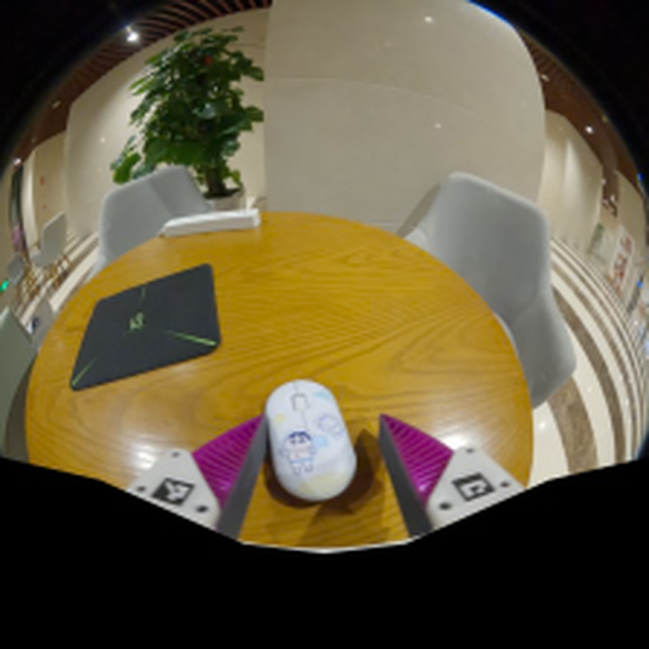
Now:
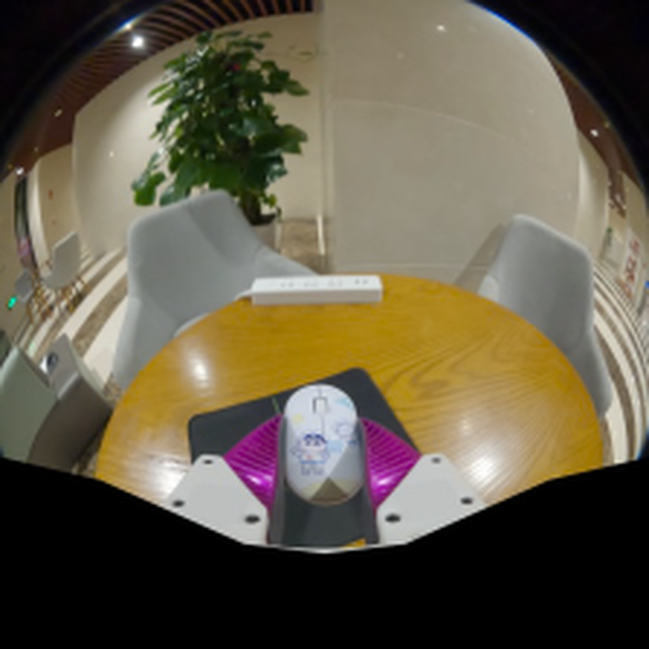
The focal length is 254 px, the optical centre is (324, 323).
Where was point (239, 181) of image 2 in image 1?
[198, 156]
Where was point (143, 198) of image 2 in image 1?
[121, 176]
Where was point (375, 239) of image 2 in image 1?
[304, 197]
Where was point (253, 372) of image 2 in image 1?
[143, 275]
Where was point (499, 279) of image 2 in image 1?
[429, 233]
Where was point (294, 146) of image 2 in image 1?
[246, 124]
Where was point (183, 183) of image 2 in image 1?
[151, 161]
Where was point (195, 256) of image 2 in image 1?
[153, 220]
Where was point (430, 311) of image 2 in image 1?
[297, 232]
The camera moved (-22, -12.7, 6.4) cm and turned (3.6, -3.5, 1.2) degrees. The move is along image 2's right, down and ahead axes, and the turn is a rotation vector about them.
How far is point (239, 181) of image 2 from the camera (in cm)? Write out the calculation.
Match in image 1: (198, 156)
Lens distortion: too large to triangulate
Depth ~ 111.8 cm
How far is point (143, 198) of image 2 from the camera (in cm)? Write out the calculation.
Match in image 1: (121, 176)
Lens distortion: too large to triangulate
Depth ~ 111.4 cm
